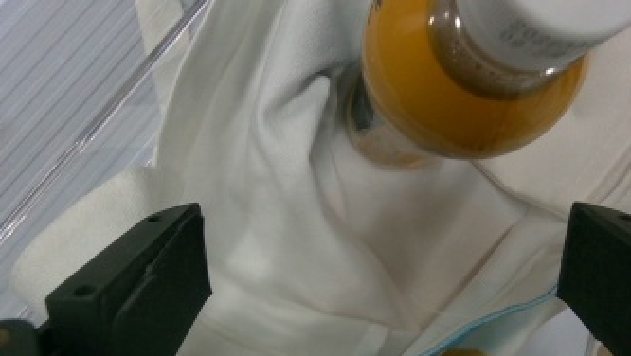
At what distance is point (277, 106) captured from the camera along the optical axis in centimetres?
16.2

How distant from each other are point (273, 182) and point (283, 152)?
15 millimetres

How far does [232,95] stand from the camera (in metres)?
0.198

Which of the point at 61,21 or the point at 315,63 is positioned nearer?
the point at 315,63

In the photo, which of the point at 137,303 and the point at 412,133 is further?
the point at 412,133

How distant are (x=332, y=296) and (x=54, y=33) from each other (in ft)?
0.651

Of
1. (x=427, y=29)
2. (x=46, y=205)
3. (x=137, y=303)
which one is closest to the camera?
(x=137, y=303)

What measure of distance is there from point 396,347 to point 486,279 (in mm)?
51

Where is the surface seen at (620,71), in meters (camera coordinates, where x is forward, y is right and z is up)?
(0.199, 0.155, 0.054)

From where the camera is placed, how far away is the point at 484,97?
9.1 cm

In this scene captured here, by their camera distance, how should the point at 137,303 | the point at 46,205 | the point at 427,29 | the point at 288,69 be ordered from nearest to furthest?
1. the point at 137,303
2. the point at 427,29
3. the point at 288,69
4. the point at 46,205

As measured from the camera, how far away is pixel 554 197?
19.7cm

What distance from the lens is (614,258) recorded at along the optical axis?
0.074 m

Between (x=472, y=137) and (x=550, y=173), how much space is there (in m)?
0.139

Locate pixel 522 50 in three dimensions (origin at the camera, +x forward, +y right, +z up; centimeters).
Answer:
(7.1, 3.6, 2.2)

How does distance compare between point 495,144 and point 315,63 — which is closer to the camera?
point 495,144

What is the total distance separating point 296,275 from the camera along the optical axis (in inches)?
7.16

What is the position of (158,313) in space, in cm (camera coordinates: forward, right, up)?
(7.4, -2.8, -2.4)

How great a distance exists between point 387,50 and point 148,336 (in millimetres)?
81

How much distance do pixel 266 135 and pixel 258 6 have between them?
2.50 inches

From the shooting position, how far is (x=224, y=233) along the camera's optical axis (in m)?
0.203

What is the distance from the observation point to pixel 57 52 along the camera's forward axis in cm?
22.6

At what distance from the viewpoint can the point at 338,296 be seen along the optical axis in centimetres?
17.5
